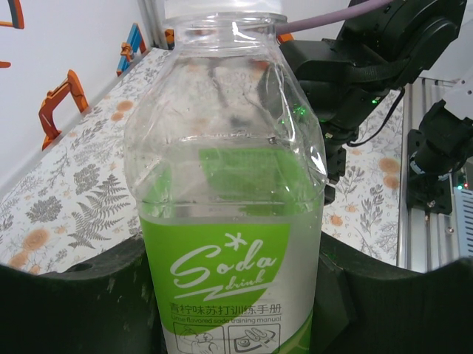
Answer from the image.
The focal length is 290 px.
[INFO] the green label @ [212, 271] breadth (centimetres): 3
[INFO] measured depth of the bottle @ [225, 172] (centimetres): 7
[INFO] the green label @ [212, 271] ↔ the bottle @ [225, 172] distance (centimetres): 3
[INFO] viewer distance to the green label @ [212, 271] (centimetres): 8
